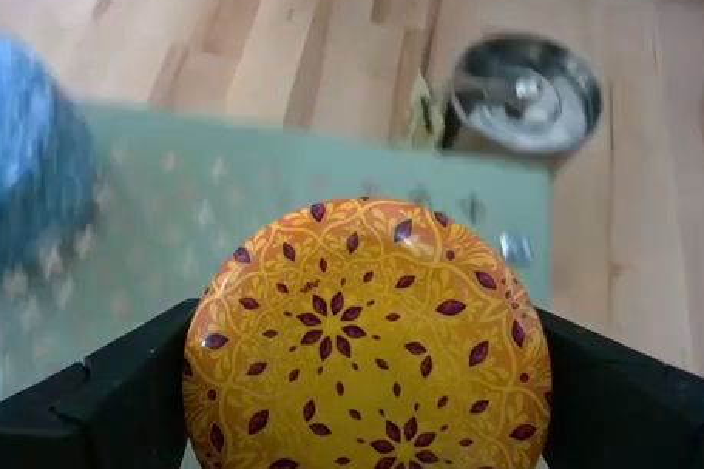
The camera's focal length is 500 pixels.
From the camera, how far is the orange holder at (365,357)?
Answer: 81 mm
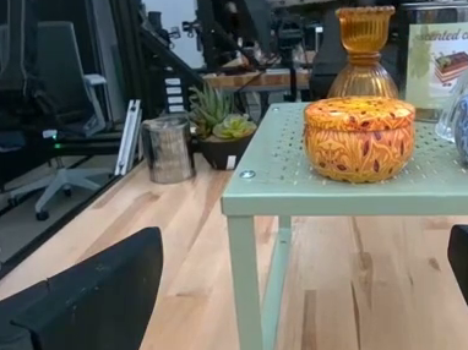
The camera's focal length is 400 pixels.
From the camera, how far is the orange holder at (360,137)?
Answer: 196 mm
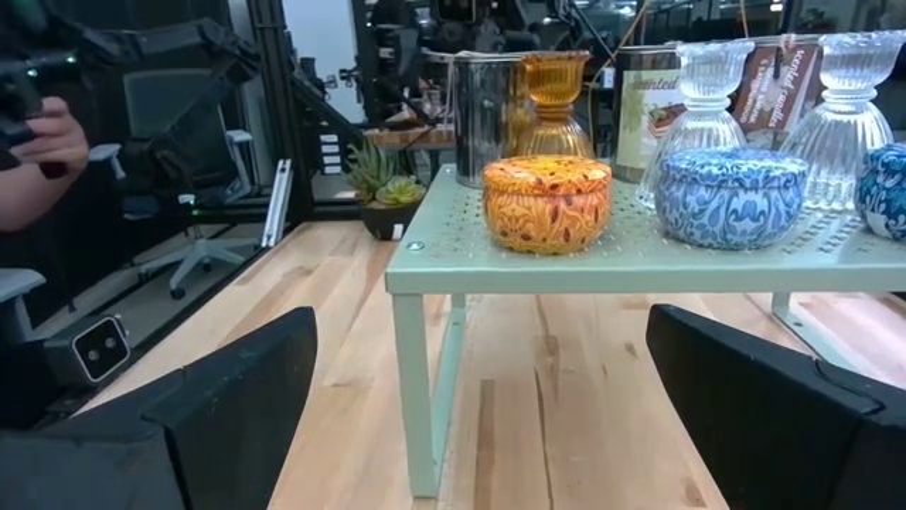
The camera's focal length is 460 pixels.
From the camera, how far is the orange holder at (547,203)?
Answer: 195 mm
